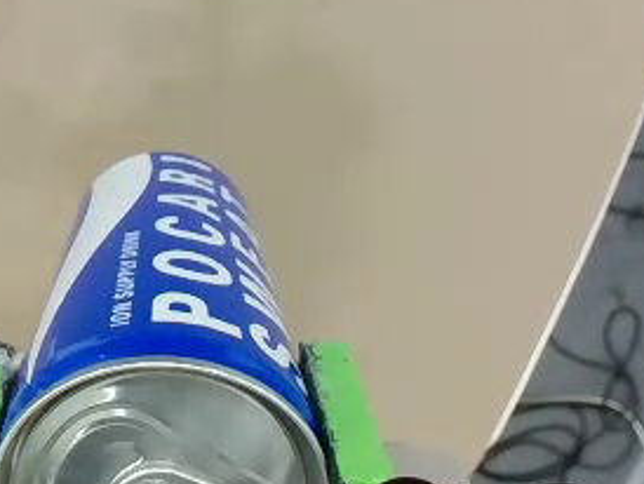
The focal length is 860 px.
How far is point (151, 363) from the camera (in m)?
0.111
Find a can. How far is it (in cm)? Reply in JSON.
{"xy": [161, 391], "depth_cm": 11.3}
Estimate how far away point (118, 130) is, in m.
0.495
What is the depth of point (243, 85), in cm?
49.5
